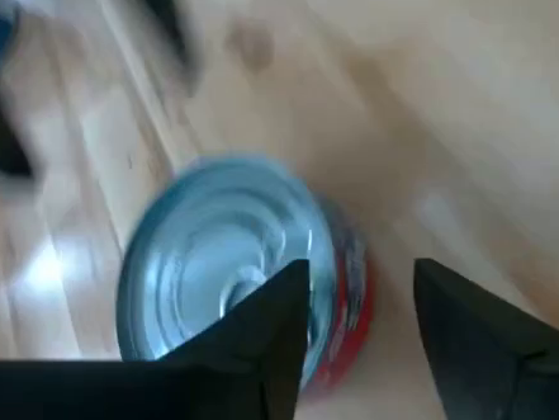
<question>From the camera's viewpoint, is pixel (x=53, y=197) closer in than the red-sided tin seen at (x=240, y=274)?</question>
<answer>no</answer>
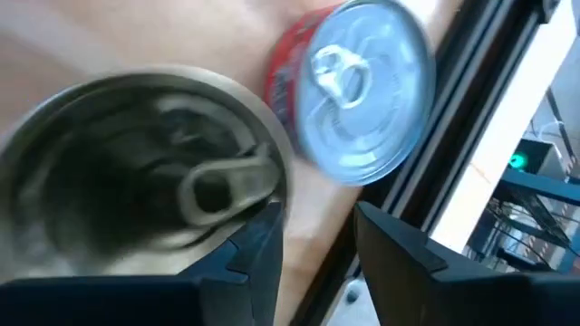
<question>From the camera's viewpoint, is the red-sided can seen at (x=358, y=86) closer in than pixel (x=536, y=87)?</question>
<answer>yes</answer>
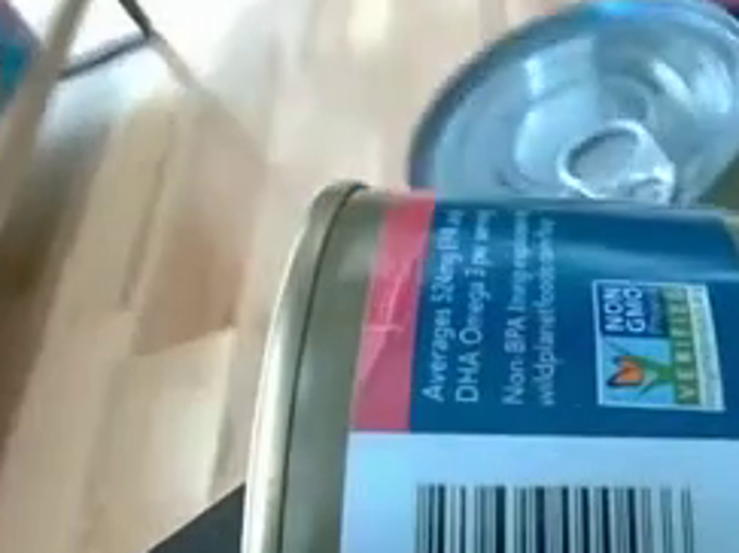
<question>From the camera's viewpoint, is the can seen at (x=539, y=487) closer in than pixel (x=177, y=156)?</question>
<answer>yes</answer>
